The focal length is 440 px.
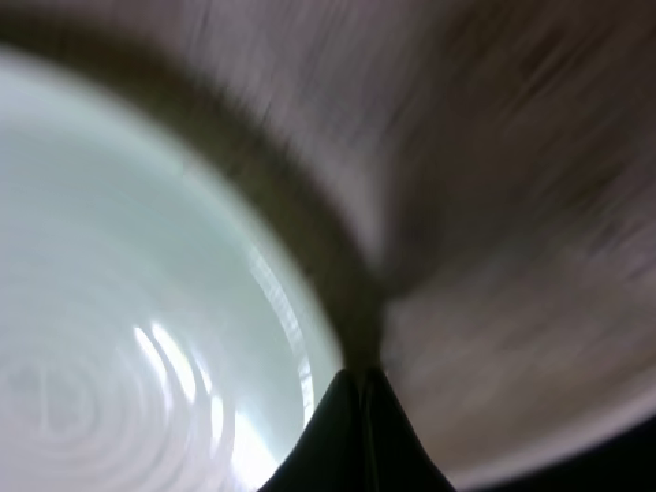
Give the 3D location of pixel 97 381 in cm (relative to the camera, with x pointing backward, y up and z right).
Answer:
(-13.3, -4.0, -6.7)

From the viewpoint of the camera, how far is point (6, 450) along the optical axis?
0.15 metres

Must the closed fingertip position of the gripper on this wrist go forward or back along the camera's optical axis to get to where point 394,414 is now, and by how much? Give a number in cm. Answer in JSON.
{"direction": "back", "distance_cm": 2.0}

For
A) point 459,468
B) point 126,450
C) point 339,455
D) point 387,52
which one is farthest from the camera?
point 126,450

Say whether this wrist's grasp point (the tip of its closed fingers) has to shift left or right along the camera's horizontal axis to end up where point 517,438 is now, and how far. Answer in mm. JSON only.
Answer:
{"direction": "right", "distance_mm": 45}

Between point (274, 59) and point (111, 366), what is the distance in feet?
0.32

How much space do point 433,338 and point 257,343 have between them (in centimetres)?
4.6

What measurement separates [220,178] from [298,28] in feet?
0.12

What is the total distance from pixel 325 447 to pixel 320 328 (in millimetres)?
46

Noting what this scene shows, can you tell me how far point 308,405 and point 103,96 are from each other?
0.298 ft

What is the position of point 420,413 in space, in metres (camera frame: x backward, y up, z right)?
(-0.120, -0.046, 0.025)

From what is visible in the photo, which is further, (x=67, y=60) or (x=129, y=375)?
(x=129, y=375)

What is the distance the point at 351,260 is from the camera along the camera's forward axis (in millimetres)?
101

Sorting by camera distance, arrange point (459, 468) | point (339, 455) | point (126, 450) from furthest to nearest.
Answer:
point (126, 450), point (459, 468), point (339, 455)

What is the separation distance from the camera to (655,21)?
73 mm

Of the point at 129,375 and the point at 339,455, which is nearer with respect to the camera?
the point at 339,455

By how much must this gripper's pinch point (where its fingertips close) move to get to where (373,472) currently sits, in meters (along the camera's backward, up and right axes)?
(0.036, 0.004, 0.001)

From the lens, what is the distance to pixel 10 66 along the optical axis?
105mm

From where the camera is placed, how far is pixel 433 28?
3.20 inches

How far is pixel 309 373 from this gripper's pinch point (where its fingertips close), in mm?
24

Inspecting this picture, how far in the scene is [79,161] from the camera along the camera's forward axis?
10.9 cm

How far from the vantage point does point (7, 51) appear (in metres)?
0.10

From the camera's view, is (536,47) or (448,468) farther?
(448,468)

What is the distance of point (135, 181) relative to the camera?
108 mm

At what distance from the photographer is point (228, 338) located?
0.12 m

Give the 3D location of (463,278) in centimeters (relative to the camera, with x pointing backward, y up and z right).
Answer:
(-10.1, -0.7, 3.2)

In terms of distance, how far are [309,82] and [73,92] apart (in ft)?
0.19
